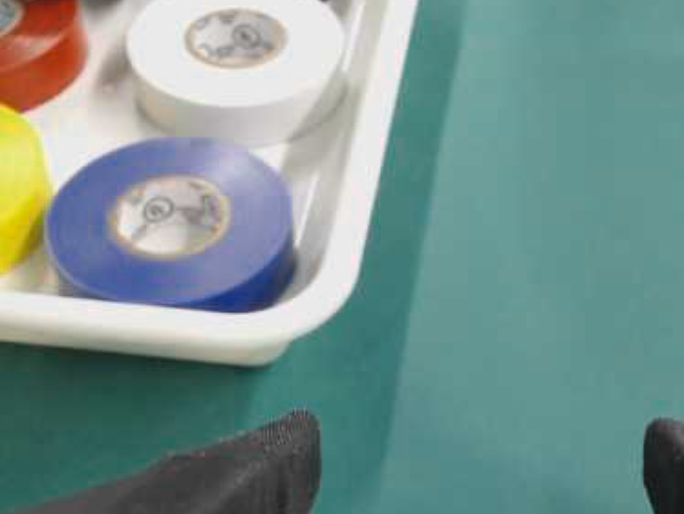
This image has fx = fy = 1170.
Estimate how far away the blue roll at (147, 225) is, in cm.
35.3
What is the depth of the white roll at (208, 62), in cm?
40.5
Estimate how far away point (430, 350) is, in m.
0.36
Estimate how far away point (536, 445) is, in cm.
33.8
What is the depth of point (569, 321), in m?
0.37
